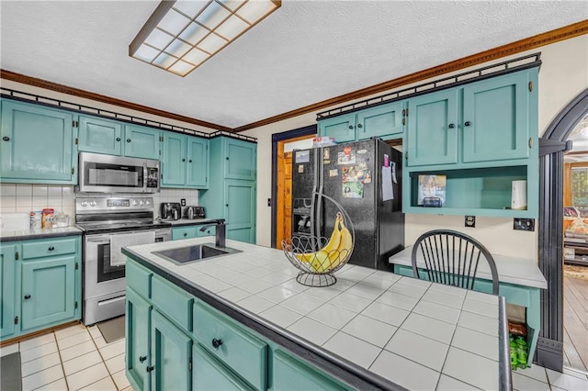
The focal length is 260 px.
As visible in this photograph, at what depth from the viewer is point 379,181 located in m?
2.01

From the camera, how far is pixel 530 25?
1844mm

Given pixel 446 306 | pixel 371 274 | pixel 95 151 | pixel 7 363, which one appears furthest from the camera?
pixel 95 151

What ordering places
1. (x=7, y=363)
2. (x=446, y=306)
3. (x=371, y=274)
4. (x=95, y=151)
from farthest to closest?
(x=95, y=151), (x=7, y=363), (x=371, y=274), (x=446, y=306)

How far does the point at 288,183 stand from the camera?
4.46 m

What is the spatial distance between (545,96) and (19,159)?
449 cm

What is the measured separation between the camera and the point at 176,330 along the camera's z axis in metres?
1.14

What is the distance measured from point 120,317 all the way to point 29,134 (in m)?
1.96

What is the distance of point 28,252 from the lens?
222 cm

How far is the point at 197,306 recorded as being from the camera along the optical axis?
3.36 feet

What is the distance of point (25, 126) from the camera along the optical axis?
95.3 inches

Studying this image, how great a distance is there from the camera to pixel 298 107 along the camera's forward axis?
349 centimetres

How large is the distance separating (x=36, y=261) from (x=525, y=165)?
13.2ft

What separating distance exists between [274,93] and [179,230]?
6.65 ft

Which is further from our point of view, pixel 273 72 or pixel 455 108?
pixel 273 72

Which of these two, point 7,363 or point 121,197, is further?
point 121,197

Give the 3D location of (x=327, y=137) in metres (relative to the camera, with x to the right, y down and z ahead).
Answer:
(0.33, -0.57, 2.56)

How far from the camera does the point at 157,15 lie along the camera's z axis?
1691mm

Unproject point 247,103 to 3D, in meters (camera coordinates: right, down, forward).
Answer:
(-0.59, -1.17, 3.31)

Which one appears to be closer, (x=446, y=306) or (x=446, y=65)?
(x=446, y=306)

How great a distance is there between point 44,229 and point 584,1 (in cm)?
459

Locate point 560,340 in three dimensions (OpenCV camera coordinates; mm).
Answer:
(1957, 1061, 1913)

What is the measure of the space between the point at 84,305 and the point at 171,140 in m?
2.07
